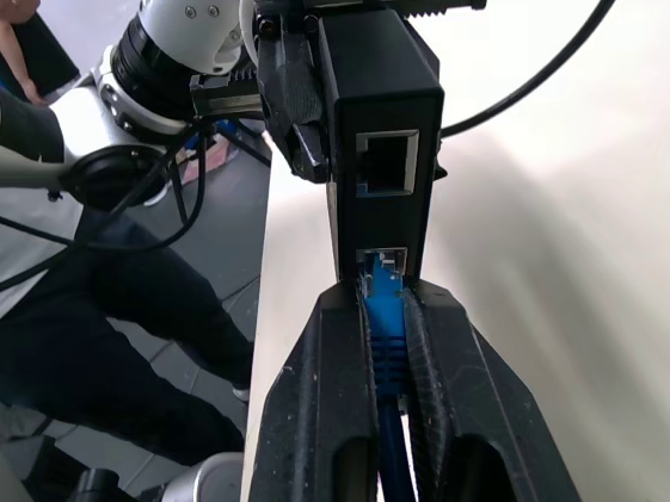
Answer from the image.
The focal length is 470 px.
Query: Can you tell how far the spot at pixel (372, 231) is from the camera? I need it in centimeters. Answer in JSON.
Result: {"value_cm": 9.6}
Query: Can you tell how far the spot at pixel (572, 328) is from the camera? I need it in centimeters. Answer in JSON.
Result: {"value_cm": 20.7}
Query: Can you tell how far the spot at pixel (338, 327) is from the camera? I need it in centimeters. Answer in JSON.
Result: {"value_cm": 7.3}
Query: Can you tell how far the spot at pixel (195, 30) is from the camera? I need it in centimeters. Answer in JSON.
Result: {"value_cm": 22.8}
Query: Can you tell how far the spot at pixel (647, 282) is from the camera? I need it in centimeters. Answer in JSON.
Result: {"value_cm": 20.6}
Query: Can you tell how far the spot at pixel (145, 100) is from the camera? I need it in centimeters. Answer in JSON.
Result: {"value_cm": 26.6}
